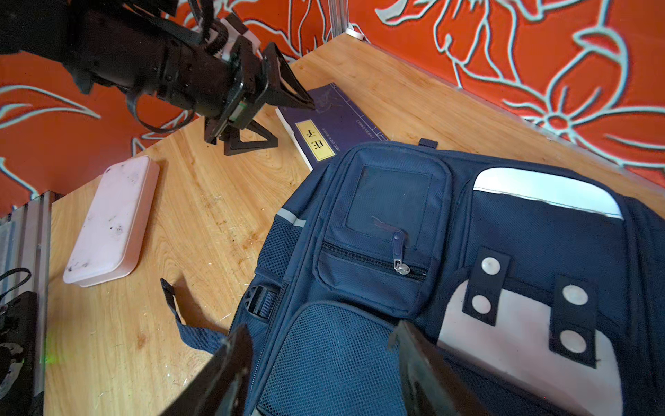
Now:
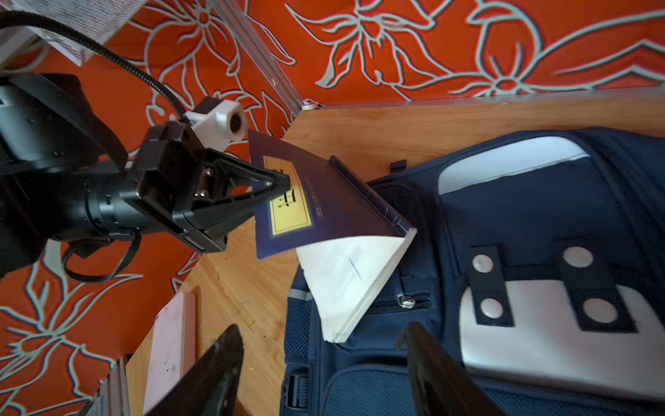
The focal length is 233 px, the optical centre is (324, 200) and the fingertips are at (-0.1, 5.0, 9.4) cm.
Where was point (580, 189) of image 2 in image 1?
[601, 242]
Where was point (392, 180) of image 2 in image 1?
[427, 153]
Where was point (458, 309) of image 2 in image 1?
[450, 294]
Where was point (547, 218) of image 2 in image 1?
[562, 254]
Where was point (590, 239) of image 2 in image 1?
[591, 285]
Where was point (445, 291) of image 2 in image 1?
[442, 274]
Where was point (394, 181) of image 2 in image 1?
[429, 155]
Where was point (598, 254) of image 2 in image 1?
[593, 300]
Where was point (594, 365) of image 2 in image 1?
[550, 378]
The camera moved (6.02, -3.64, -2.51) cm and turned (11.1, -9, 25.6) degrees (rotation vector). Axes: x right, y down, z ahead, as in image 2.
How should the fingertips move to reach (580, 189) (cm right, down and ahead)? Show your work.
Match in image 1: (601, 242)
Lens distortion: small
Corrected for the turn = (601, 242) rotated by (-11.1, 9, -25.6) degrees = (709, 137)
Shift in x = 709 - 580 = 129 px
Pixels from centre = 709 - 324 = 385 px
Depth = (focal length * move right - pixels from centre * move ahead) / shift = (233 * 6.02 - 385 * (-2.51)) / 129 = (1402.66 - (-966.35)) / 129 = 2369.01 / 129 = 18.4 cm
Right of the camera = (x - centre x) * depth / focal length = (580 - 324) * 18.4 / 233 = 20.2 cm
Down from the camera = (y - centre y) * depth / focal length = (189 - 200) * 18.4 / 233 = -0.9 cm
From the fingertips = (right, down, depth) - fingertips = (20.2, -0.9, 18.4) - (-0.1, 5.0, 9.4) = (20.3, -5.9, 9.0) cm
Is that point where the fingertips would close? no
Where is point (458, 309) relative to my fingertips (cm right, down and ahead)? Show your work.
Match in image 1: (450, 294)
Lens distortion: small
Corrected for the turn = (450, 294) rotated by (-11.1, 9, -25.6) degrees = (562, 276)
Shift in x = 562 - 458 = 104 px
Pixels from centre = 562 - 324 = 238 px
Depth = (focal length * move right - pixels from centre * move ahead) / shift = (233 * 6.02 - 238 * (-2.51)) / 104 = (1402.66 - (-597.38)) / 104 = 2000.04 / 104 = 19.2 cm
Right of the camera ≈ 11.1 cm
Down from the camera ≈ 8.4 cm
From the fingertips = (right, down, depth) - fingertips = (11.1, 8.4, 19.2) - (-0.1, 5.0, 9.4) = (11.2, 3.4, 9.8) cm
Is that point where the fingertips would close? no
